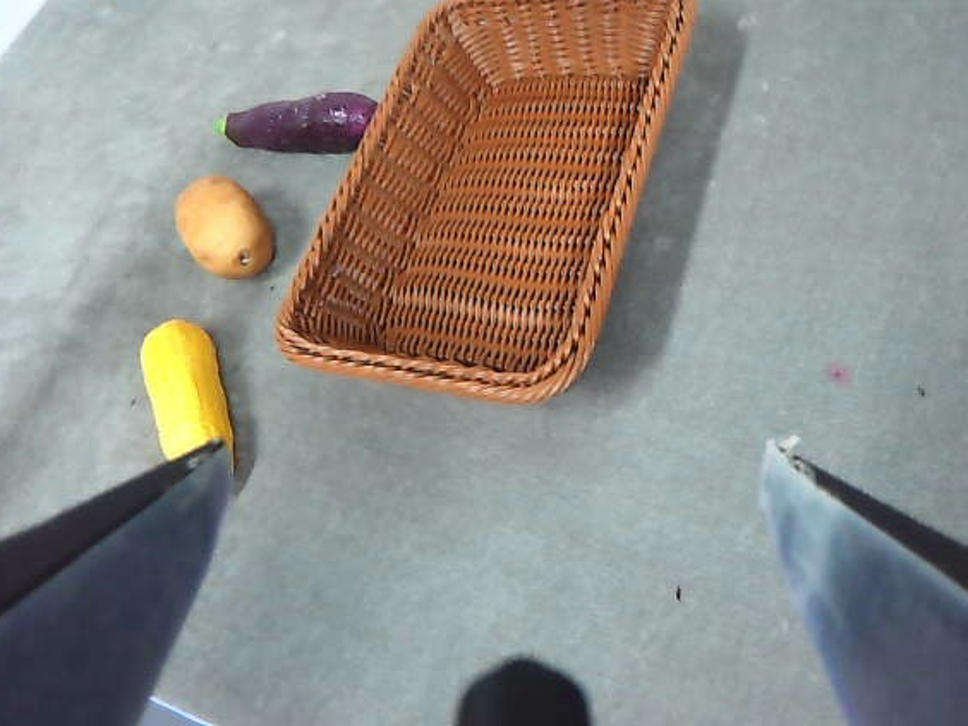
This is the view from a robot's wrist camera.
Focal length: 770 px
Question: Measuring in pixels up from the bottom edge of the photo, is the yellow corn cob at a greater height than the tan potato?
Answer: No

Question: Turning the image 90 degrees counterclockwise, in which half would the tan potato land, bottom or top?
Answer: Bottom

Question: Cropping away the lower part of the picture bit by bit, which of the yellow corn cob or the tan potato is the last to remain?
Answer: The tan potato

